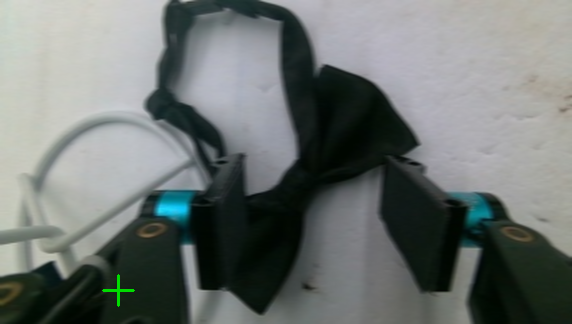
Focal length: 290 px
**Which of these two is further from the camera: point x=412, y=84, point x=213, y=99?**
point x=213, y=99

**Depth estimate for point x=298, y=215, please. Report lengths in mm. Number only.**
117

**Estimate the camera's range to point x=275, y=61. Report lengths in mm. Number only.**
133

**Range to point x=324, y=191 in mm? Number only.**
124

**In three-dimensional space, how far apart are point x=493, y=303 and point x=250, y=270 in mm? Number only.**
85

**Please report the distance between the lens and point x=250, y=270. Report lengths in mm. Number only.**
121

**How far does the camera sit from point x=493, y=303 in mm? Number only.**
62

